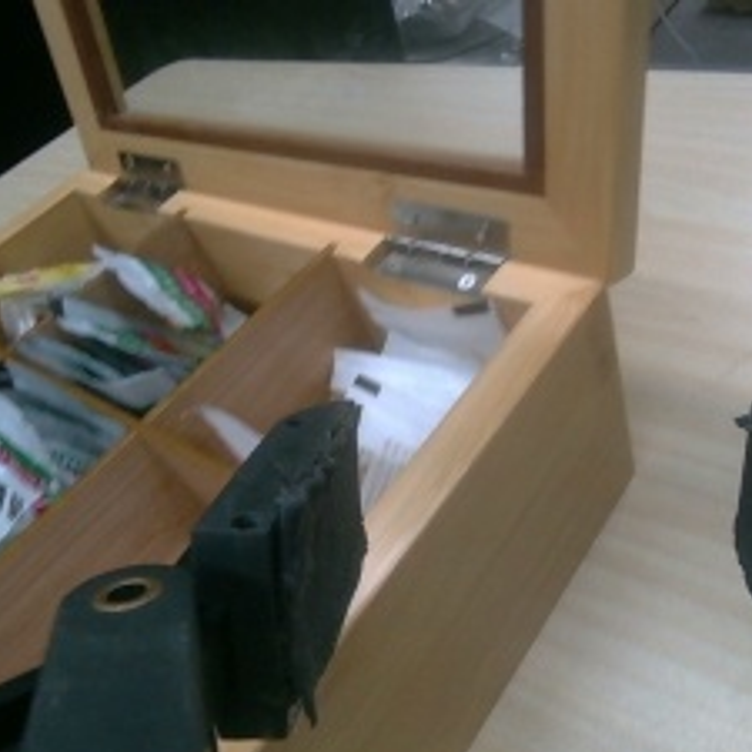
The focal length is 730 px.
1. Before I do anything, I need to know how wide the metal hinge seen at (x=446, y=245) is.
The width of the metal hinge seen at (x=446, y=245) is 20 millimetres.
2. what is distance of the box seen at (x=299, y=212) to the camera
Along the camera's viewing axis, the box seen at (x=299, y=212) is 216 millimetres out.
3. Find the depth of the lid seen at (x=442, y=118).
The camera depth at the lid seen at (x=442, y=118) is 397 millimetres.
